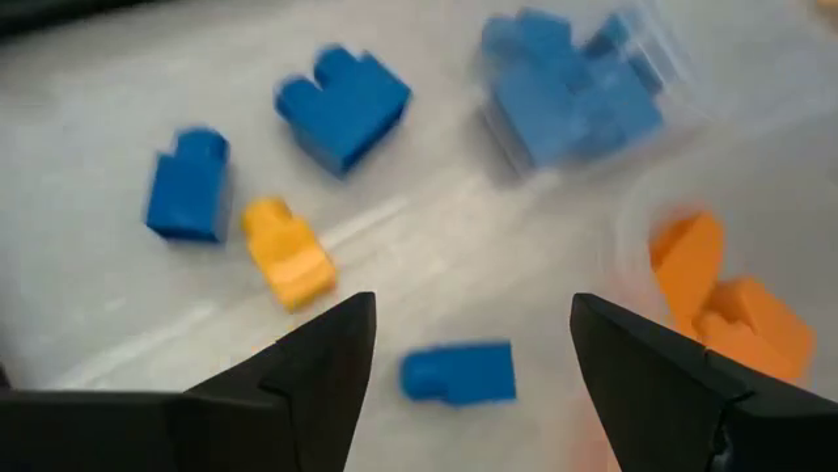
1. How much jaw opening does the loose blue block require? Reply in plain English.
The estimated width of the loose blue block is 0.031 m.
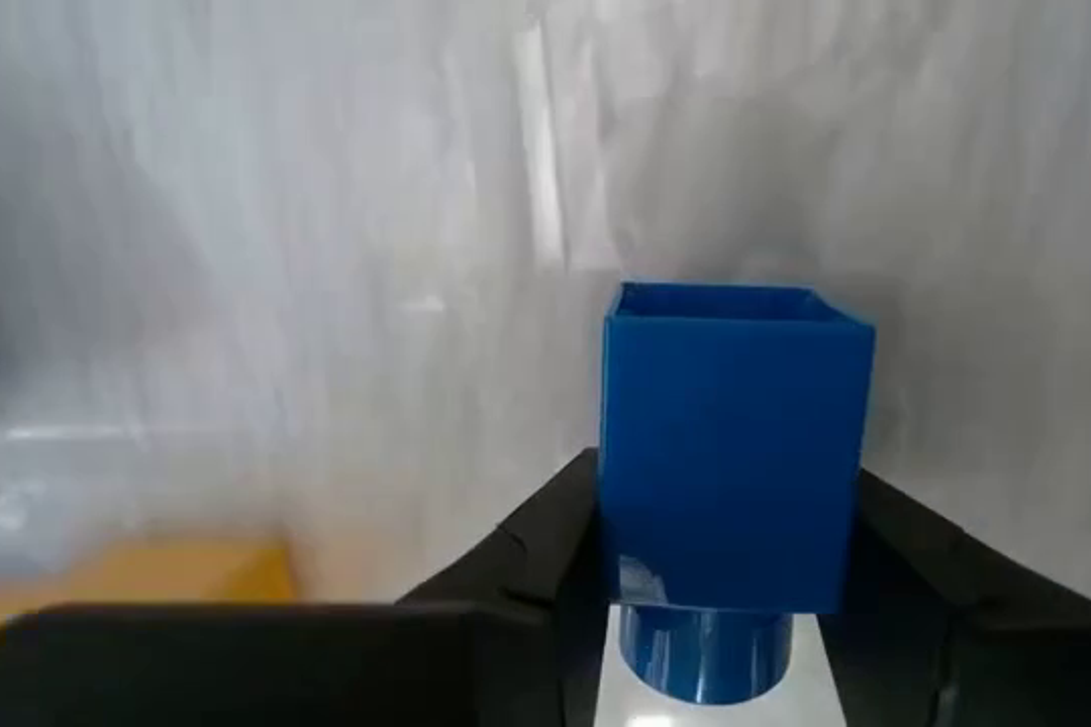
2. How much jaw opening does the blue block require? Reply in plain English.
The estimated width of the blue block is 0.029 m.
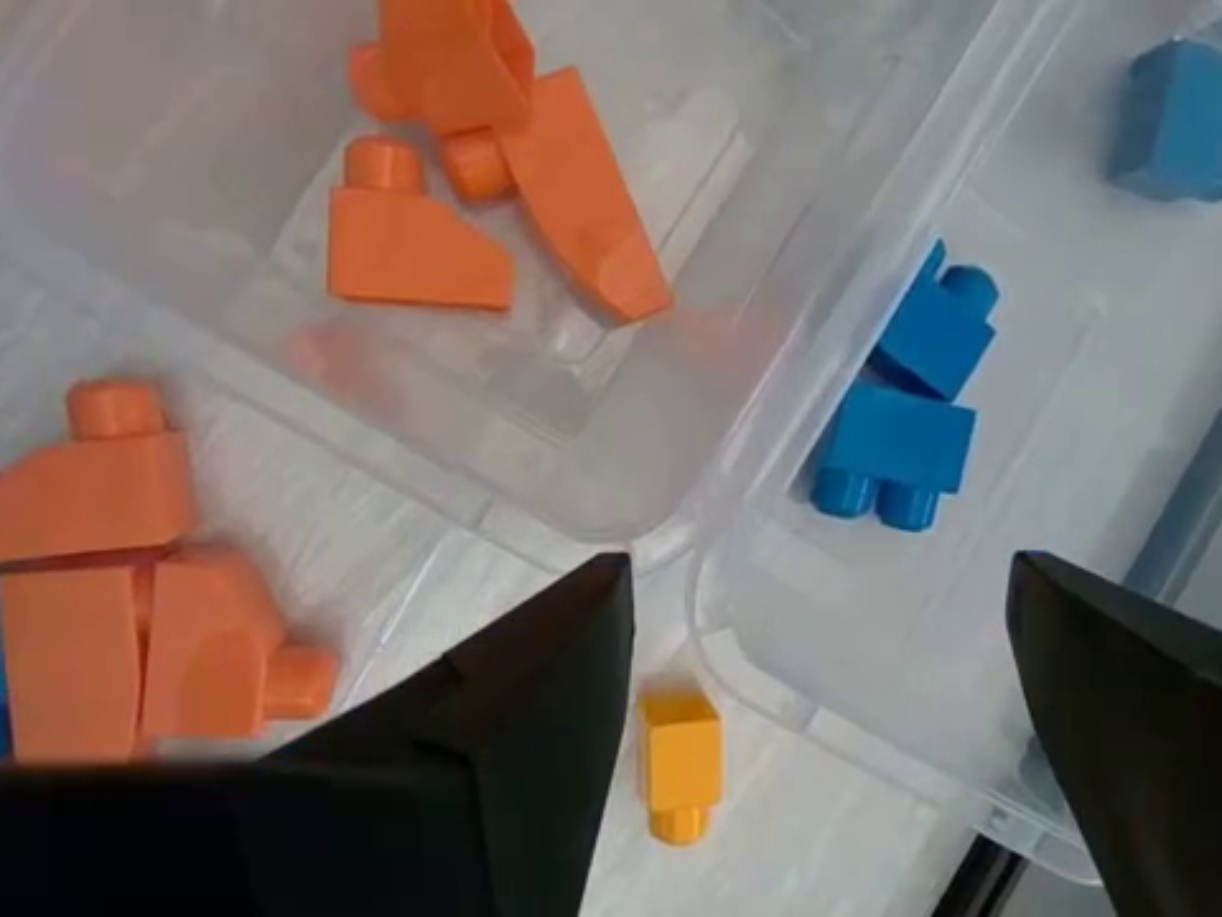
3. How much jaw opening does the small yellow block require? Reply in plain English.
The estimated width of the small yellow block is 0.034 m.
